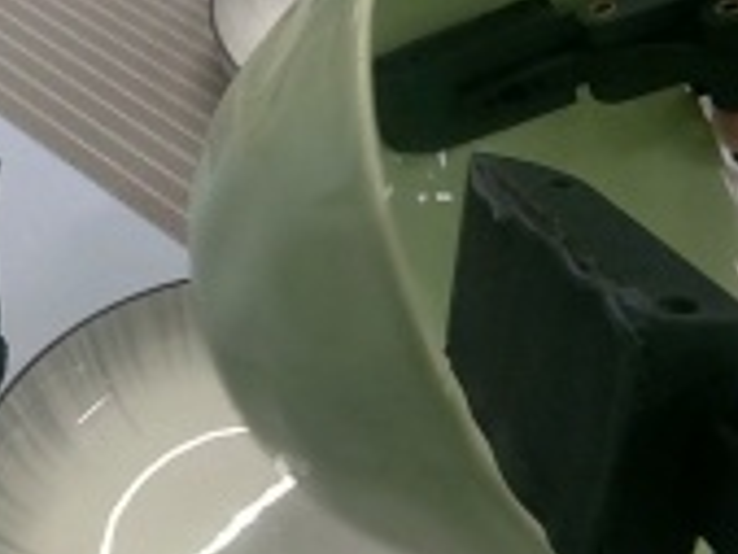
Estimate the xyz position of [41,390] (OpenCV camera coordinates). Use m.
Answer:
(-0.085, 0.030, 0.236)

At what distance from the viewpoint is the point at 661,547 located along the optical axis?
89mm

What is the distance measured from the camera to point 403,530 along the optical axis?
0.145 metres

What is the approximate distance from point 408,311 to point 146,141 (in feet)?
0.894

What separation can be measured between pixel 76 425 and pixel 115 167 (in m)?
0.136

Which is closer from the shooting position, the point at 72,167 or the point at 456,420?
the point at 456,420

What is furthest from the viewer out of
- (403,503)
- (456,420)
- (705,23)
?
(705,23)

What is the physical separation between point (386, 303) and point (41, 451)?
14.8cm

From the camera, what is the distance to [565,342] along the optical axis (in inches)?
3.58

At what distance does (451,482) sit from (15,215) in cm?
24.1

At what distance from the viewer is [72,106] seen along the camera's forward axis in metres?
0.369

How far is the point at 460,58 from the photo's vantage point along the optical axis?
0.641ft

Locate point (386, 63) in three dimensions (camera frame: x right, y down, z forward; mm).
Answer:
(3, -44, 200)

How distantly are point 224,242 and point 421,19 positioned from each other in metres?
0.078

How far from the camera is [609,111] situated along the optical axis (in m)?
0.214

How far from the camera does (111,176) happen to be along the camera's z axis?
34.7cm

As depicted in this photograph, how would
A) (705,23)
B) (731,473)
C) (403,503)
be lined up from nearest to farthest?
(731,473)
(403,503)
(705,23)

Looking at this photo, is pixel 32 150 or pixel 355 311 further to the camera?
pixel 32 150

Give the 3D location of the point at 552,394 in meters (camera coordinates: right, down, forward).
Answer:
(0.016, 0.011, 0.094)

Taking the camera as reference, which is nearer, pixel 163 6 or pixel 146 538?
pixel 146 538

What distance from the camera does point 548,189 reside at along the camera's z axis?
0.105m

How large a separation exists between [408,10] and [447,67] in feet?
0.046

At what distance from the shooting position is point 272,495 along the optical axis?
26.2 centimetres
